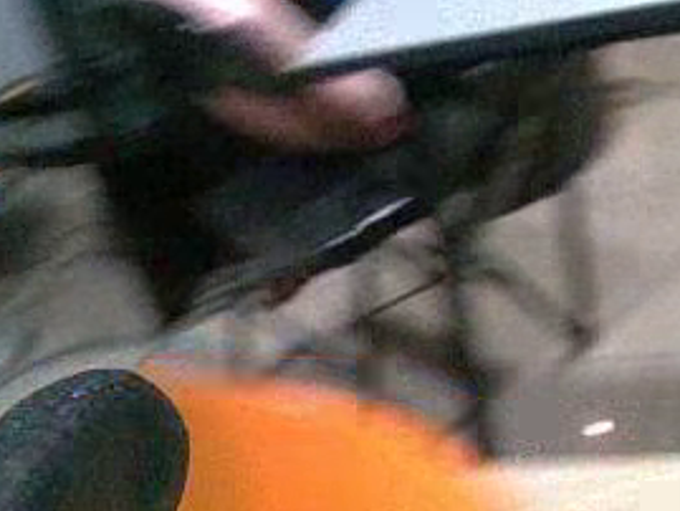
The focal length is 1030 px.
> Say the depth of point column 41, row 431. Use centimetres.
Its depth is about 8.3 centimetres.
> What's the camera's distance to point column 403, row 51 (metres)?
About 0.744 metres from the camera.
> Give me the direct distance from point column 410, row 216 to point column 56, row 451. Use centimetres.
Around 113.2 centimetres, point to point.
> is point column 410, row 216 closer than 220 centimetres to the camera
yes
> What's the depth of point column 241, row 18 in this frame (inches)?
Looks like 45.9 inches.
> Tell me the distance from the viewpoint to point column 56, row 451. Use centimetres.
Close to 8.0 centimetres.
